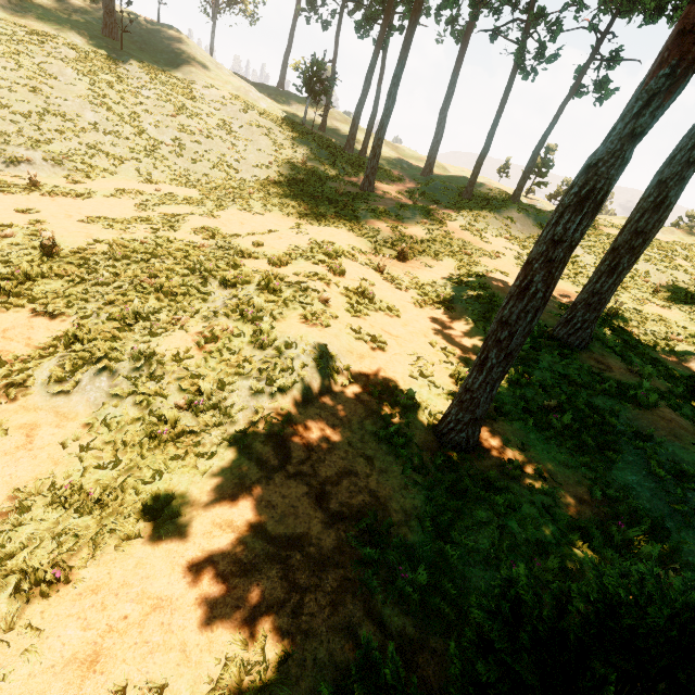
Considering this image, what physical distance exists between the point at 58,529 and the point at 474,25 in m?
45.1

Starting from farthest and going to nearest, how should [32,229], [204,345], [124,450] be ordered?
1. [32,229]
2. [204,345]
3. [124,450]

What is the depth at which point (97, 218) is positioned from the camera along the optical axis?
14.2m

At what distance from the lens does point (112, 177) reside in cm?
1983

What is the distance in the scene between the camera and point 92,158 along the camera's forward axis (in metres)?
20.0

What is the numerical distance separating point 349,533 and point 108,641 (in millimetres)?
2902

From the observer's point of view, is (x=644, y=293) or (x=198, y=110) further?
(x=198, y=110)

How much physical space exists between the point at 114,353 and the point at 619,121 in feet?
31.1

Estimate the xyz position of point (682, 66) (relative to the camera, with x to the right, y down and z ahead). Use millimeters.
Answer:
(3864, -3238, 4008)

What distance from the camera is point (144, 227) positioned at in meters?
14.0

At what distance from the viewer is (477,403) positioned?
642 centimetres

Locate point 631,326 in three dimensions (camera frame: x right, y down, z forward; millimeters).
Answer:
(12207, -910, 14938)

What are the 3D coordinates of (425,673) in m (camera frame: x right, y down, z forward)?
(0.89, 3.72, 3.96)

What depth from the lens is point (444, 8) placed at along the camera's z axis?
26047 mm

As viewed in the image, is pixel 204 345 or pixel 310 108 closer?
pixel 204 345

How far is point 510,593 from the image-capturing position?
2412 millimetres

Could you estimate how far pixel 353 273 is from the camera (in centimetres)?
1295

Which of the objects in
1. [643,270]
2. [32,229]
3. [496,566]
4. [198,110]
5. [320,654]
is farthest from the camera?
[198,110]

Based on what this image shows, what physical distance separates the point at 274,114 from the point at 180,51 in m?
11.8

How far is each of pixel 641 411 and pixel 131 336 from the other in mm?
11741

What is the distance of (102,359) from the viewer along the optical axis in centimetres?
725

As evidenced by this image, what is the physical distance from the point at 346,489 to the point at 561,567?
3274 mm

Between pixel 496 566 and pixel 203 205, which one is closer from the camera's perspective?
pixel 496 566
